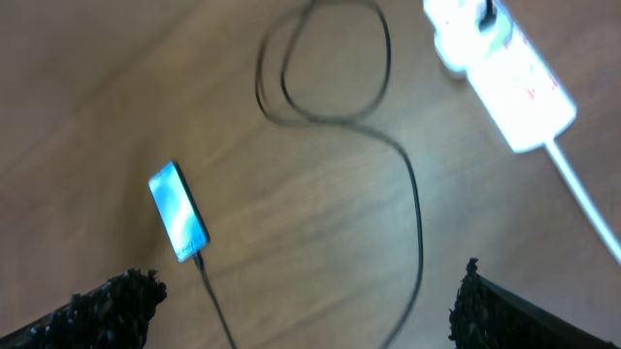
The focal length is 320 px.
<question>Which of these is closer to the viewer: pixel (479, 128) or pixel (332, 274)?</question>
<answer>pixel (479, 128)</answer>
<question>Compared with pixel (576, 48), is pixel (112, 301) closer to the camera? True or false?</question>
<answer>True</answer>
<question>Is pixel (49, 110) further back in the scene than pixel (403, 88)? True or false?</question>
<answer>True</answer>
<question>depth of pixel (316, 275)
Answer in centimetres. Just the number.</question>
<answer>42.8</answer>
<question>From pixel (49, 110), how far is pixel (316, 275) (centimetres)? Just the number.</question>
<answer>67.9</answer>
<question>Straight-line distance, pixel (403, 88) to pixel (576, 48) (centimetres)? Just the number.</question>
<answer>17.7</answer>
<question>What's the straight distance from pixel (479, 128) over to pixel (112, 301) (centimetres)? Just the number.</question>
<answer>38.2</answer>
